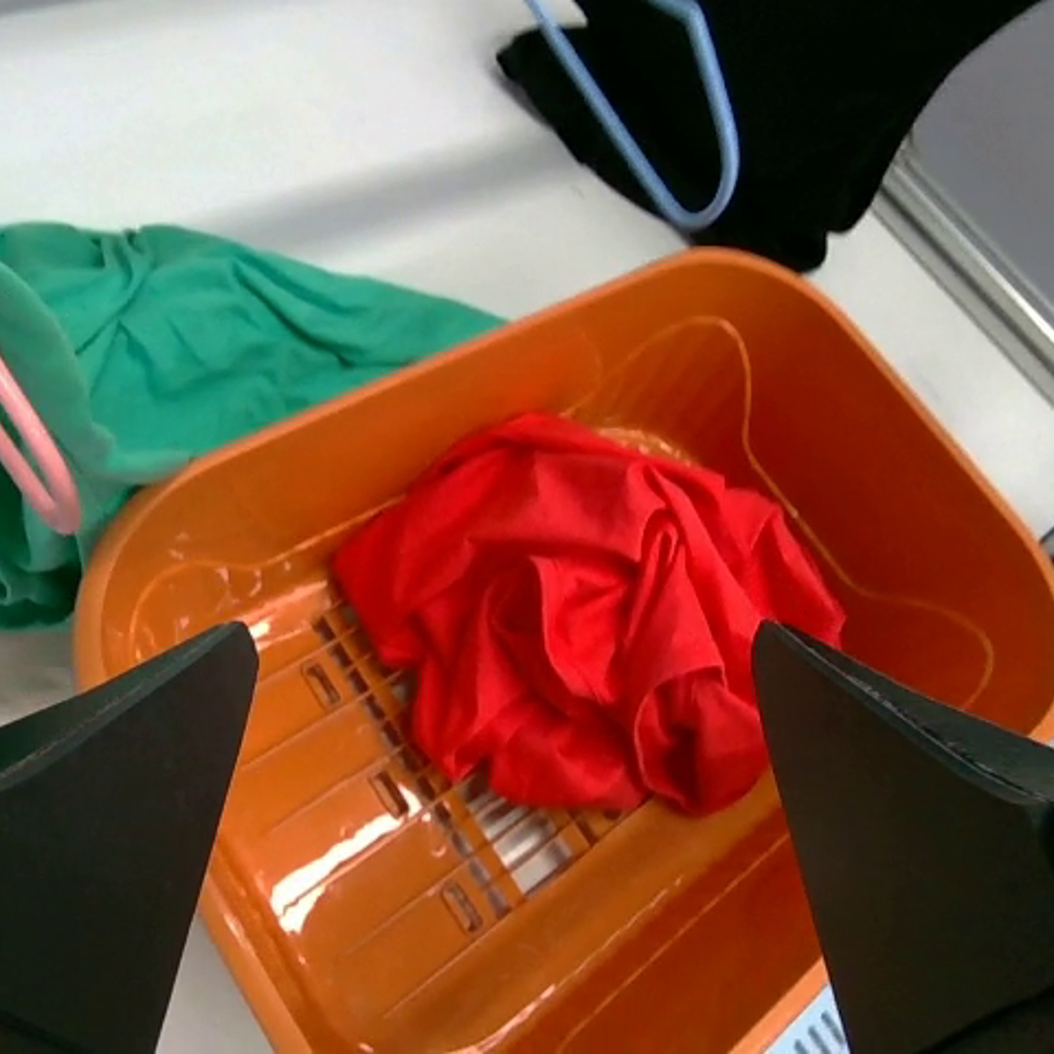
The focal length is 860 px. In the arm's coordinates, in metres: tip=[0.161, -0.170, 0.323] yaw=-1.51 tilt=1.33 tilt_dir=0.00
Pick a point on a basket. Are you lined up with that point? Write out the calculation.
Basket: at (389, 910)
Spot straight below the gripper: (364, 834)
Gap right in the image ~ 0.014 m
Gap up in the image ~ -0.034 m
Image right, in the arm's axes = (cos(yaw), sin(yaw)) = (cos(-1.51), sin(-1.51)) = (0.061, -0.998)
Image up, in the arm's axes = (-sin(yaw), cos(yaw)) = (0.998, 0.061)
Move = gap right * image right + gap up * image up = 0.014 * (0.061, -0.998) + (-0.034) * (0.998, 0.061) = (-0.033, -0.016) m
Goal = tip + move = (0.161, -0.170) + (-0.033, -0.016) = (0.128, -0.186) m
Length of the move = sqrt((-0.033)**2 + (-0.016)**2) = 0.037 m
Lined up (within 0.02 m)? 0.037 >= 0.02, so no
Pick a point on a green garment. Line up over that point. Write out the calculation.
Green garment: at (157, 341)
Spot straight below the gripper: (364, 834)
Gap right in the image ~ -0.129 m
Gap up in the image ~ 0.243 m
Image right, in the arm's axes = (cos(yaw), sin(yaw)) = (cos(-1.51), sin(-1.51)) = (0.061, -0.998)
Image up, in the arm's axes = (-sin(yaw), cos(yaw)) = (0.998, 0.061)
Move = gap right * image right + gap up * image up = -0.129 * (0.061, -0.998) + 0.243 * (0.998, 0.061) = (0.235, 0.144) m
Goal = tip + move = (0.161, -0.170) + (0.235, 0.144) = (0.396, -0.026) m
Length of the move = sqrt(0.235**2 + 0.144**2) = 0.276 m
Lined up before moving (within 0.02 m)? 0.276 >= 0.02, so no
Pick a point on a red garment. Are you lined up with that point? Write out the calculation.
Red garment: at (576, 587)
Spot straight below the gripper: (364, 834)
Gap right in the image ~ 0.074 m
Gap up in the image ~ 0.089 m
Image right, in the arm's axes = (cos(yaw), sin(yaw)) = (cos(-1.51), sin(-1.51)) = (0.061, -0.998)
Image up, in the arm's axes = (-sin(yaw), cos(yaw)) = (0.998, 0.061)
Move = gap right * image right + gap up * image up = 0.074 * (0.061, -0.998) + 0.089 * (0.998, 0.061) = (0.093, -0.068) m
Goal = tip + move = (0.161, -0.170) + (0.093, -0.068) = (0.254, -0.238) m
Length of the move = sqrt(0.093**2 + (-0.068)**2) = 0.115 m
Lined up (within 0.02 m)? 0.115 >= 0.02, so no
